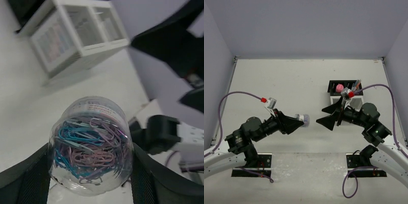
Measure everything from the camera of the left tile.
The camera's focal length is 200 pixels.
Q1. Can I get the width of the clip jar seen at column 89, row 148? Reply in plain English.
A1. The clip jar seen at column 89, row 148 is approximately 5.4 cm in width.

